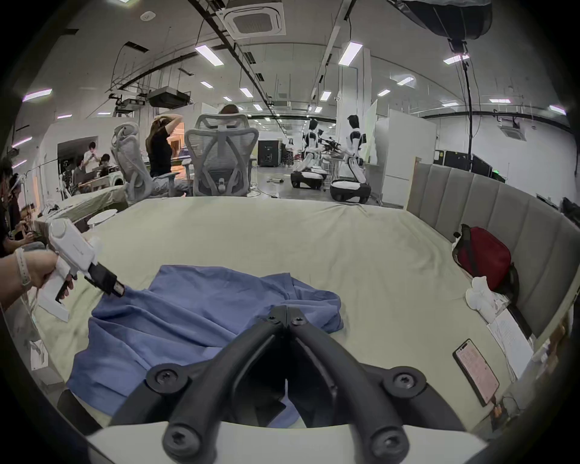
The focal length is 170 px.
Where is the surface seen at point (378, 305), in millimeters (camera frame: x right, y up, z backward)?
(191, -160, -320)

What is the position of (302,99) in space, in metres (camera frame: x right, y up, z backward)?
(0.553, 5.904, -6.158)

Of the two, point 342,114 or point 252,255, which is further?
point 342,114

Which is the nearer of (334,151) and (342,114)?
(334,151)

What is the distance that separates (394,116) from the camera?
2119mm

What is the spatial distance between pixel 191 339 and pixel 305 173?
3699 millimetres

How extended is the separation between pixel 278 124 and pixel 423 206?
24.674 ft

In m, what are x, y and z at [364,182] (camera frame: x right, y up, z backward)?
(1.317, 0.879, -2.774)

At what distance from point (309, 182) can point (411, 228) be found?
304.0 centimetres

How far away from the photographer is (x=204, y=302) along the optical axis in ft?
0.98

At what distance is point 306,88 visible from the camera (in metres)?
5.82

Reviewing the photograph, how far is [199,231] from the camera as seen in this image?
599 millimetres

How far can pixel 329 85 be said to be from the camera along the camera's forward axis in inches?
190.95

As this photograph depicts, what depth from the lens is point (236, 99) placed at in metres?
5.87

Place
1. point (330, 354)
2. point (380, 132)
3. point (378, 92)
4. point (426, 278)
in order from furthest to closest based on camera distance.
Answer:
point (378, 92), point (380, 132), point (426, 278), point (330, 354)

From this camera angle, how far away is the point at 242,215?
29.98 inches

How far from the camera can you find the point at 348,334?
0.26 m

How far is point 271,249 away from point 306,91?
27.314ft

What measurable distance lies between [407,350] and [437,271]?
0.34 metres

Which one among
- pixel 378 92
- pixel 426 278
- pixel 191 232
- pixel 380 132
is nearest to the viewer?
pixel 426 278

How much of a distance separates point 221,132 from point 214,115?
0.13 meters

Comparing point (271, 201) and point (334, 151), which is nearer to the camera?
point (271, 201)

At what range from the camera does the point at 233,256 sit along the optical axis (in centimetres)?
46.8
